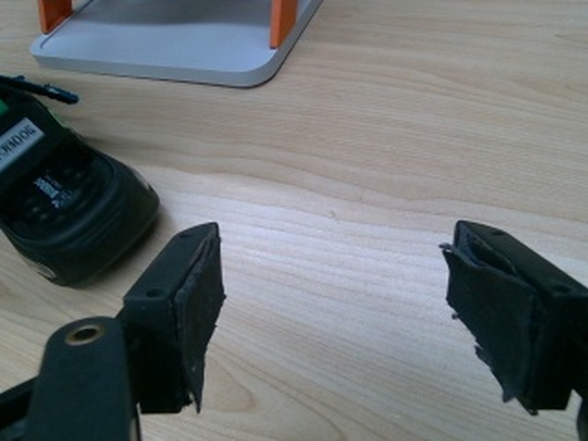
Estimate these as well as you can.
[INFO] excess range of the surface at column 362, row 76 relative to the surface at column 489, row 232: 19 cm.
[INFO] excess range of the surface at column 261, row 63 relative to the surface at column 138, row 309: 22 cm.
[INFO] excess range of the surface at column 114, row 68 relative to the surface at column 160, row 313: 26 cm.
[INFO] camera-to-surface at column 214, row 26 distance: 33 cm.
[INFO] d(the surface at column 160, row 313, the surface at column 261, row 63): 25 cm.
